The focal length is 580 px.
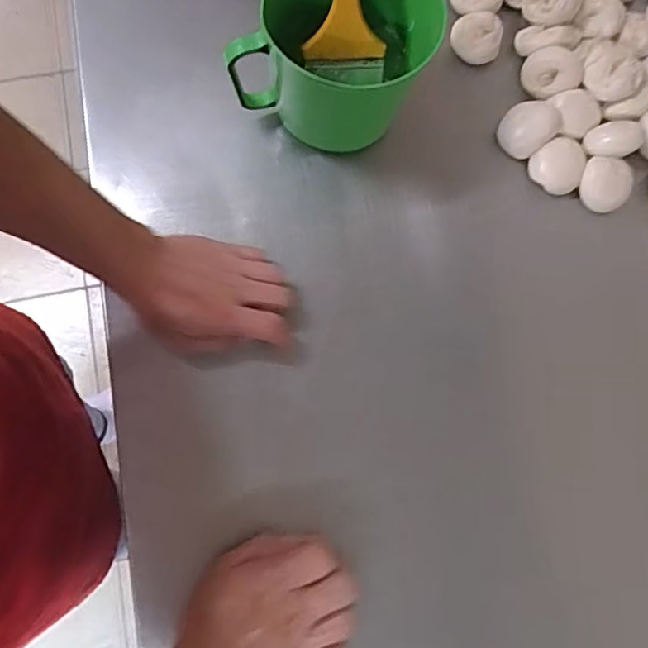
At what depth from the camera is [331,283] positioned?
0.550 metres

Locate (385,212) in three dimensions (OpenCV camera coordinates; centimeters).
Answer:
(5.9, -11.2, 57.3)

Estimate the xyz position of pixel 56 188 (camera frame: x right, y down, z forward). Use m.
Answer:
(-0.206, -0.104, 0.425)

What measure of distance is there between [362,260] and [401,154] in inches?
4.96

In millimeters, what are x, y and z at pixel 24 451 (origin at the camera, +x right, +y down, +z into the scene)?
(-263, 109, 511)

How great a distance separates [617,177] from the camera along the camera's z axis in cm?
55.5

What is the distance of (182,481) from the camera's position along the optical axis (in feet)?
1.639

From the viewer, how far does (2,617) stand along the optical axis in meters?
0.479

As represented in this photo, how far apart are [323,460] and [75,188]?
0.303 metres

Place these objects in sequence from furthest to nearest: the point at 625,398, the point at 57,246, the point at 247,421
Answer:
1. the point at 625,398
2. the point at 247,421
3. the point at 57,246

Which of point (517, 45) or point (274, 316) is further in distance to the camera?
point (517, 45)

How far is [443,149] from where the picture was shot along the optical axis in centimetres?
59.2

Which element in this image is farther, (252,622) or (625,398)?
(625,398)

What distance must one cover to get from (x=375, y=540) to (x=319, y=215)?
0.291m

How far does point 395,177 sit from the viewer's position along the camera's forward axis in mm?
586

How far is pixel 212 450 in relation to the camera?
0.508m

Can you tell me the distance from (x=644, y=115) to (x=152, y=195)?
1.583 feet

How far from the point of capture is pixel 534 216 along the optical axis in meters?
0.577

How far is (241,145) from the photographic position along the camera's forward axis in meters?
0.556

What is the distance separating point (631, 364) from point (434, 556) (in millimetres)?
295

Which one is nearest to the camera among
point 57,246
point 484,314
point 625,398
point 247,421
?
point 57,246

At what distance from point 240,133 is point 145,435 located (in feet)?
0.974

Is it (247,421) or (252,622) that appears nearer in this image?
(252,622)
